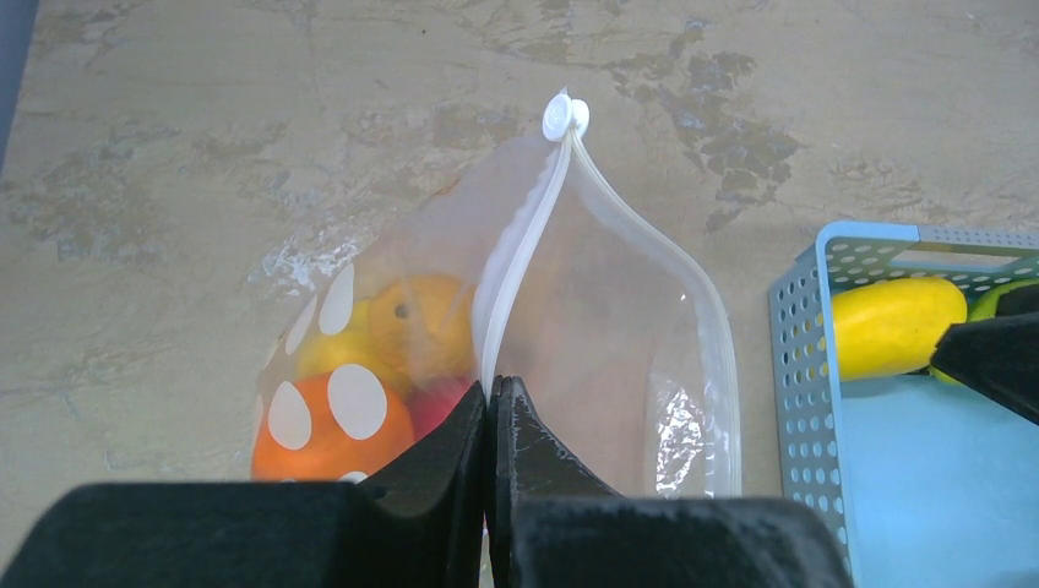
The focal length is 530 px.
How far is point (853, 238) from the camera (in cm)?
31.5
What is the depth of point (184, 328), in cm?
36.4
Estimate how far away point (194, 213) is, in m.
0.389
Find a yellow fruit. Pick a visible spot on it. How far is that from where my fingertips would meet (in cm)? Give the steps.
Where the fingertips would meet: pixel (499, 385), depth ~ 14.8 cm
Yellow fruit: pixel (896, 315), depth ~ 32.8 cm
Ahead = object depth - fingertip depth = 32.8 - 14.8 = 18.0 cm
Right of the fingertips ~ 24.0 cm
Down from the fingertips ~ -1.4 cm
Distance = sqrt(ahead**2 + right**2 + down**2) = sqrt(18.0**2 + 24.0**2 + (-1.4)**2) = 30.0 cm
